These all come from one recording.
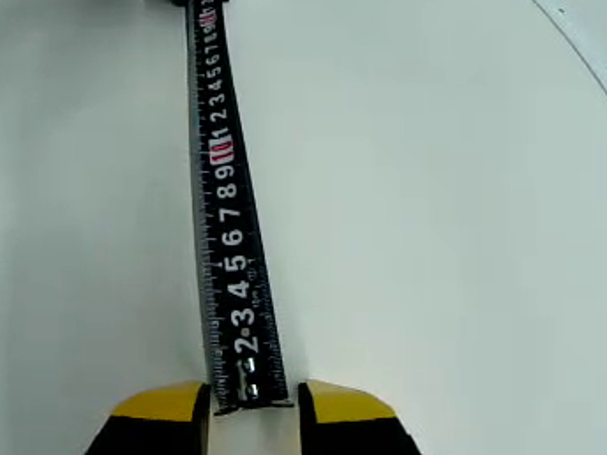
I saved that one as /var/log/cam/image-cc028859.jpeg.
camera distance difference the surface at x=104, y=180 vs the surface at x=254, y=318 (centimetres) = 3
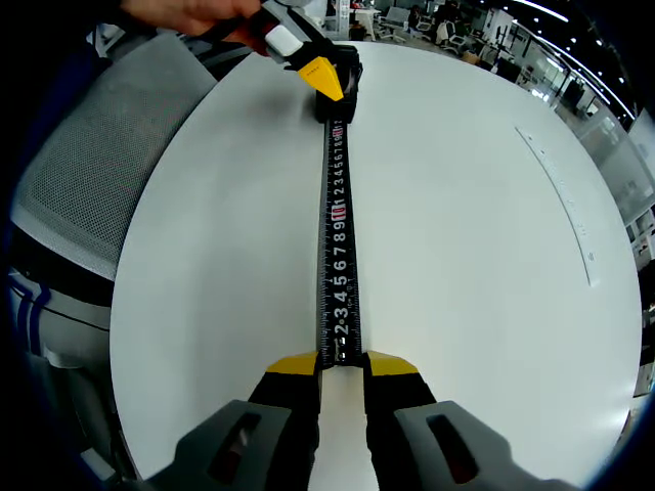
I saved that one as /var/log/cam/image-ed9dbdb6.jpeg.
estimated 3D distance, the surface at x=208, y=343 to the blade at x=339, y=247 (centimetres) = 12
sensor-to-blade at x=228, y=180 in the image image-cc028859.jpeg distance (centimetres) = 15
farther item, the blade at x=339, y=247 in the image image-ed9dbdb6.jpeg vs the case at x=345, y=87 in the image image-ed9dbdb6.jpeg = case
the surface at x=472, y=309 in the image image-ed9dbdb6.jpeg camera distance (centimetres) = 14
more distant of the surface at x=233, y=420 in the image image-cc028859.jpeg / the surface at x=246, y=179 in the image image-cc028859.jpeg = surface at x=246, y=179 in the image image-cc028859.jpeg
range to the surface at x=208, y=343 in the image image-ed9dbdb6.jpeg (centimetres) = 13
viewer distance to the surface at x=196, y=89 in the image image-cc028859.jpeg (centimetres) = 17
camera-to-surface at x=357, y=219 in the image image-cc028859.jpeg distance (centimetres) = 16
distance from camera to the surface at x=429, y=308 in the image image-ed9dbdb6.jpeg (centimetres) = 14
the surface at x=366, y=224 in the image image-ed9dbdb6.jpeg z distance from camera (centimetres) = 16
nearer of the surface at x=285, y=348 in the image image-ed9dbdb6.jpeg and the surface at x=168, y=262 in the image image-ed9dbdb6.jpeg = surface at x=285, y=348 in the image image-ed9dbdb6.jpeg
